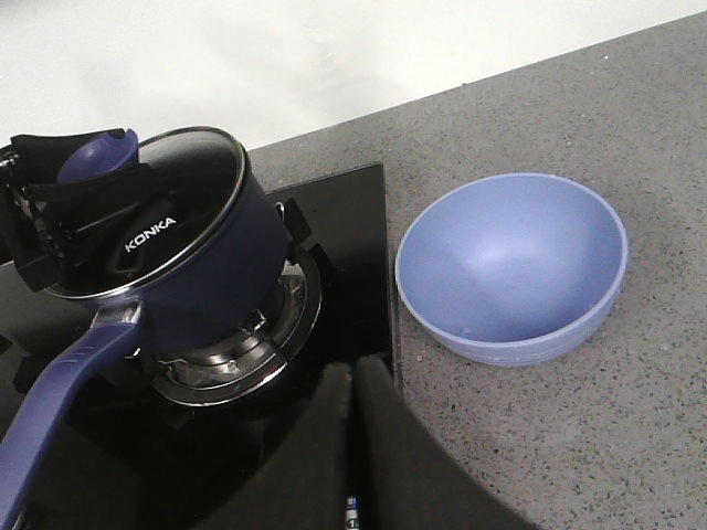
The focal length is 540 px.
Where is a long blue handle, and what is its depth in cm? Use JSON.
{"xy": [106, 342], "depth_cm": 32.9}
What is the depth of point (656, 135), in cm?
48.1
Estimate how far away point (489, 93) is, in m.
0.602
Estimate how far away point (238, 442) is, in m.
0.415
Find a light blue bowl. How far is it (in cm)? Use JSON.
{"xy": [512, 265], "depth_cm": 43.0}
